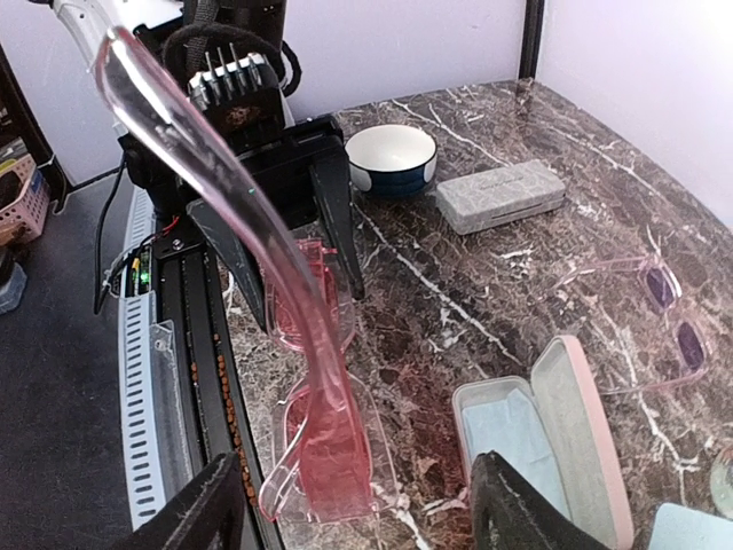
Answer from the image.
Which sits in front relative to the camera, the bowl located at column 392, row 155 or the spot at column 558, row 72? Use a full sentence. Between the bowl located at column 392, row 155 and the spot at column 558, row 72, the one more in the foreground is the bowl located at column 392, row 155.
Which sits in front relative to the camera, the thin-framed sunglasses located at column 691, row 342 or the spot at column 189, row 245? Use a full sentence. Between the thin-framed sunglasses located at column 691, row 342 and the spot at column 189, row 245, the one more in the foreground is the thin-framed sunglasses located at column 691, row 342.
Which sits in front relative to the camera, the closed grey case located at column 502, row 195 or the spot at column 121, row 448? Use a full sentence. Between the closed grey case located at column 502, row 195 and the spot at column 121, row 448, the one more in the foreground is the spot at column 121, row 448.
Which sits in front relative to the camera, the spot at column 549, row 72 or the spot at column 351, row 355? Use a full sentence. Between the spot at column 549, row 72 and the spot at column 351, row 355, the one more in the foreground is the spot at column 351, row 355.
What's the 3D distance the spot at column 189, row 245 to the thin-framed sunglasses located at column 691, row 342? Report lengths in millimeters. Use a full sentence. The distance of the spot at column 189, row 245 from the thin-framed sunglasses located at column 691, row 342 is about 594 mm.
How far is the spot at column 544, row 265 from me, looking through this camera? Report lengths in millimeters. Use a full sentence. The z-distance from the camera to the spot at column 544, row 265 is 399 mm.
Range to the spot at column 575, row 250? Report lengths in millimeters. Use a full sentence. Measured from the camera, the spot at column 575, row 250 is 410 mm away.
